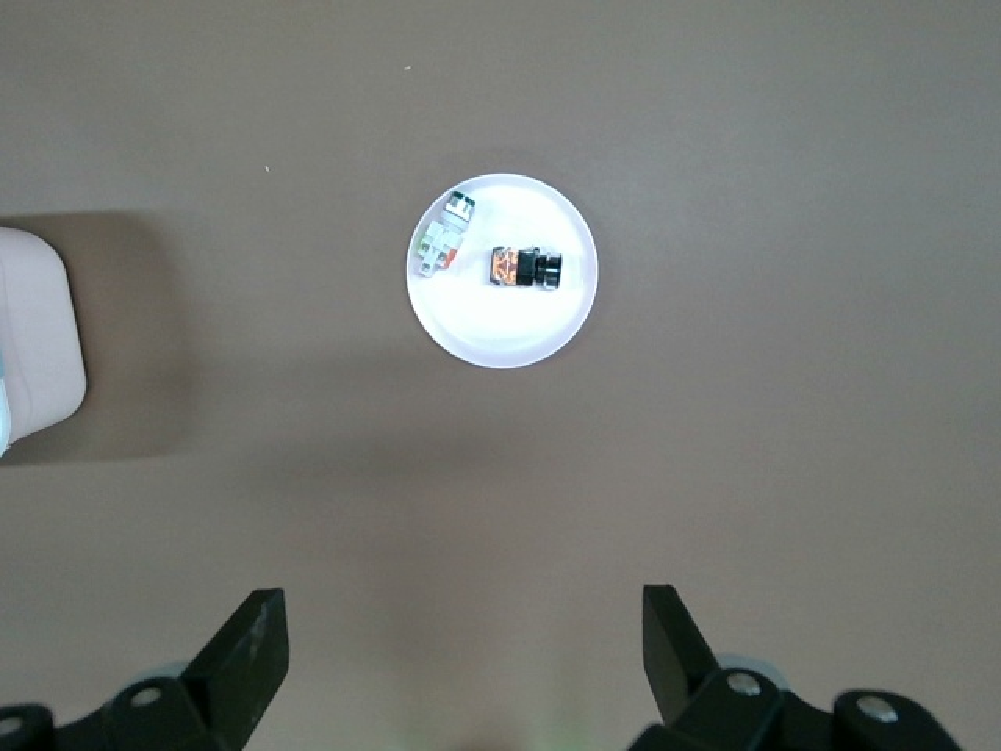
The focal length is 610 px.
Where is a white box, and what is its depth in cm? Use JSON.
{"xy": [43, 379], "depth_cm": 55.8}
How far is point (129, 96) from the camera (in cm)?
58.2
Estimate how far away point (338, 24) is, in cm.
56.3
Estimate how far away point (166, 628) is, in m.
0.681
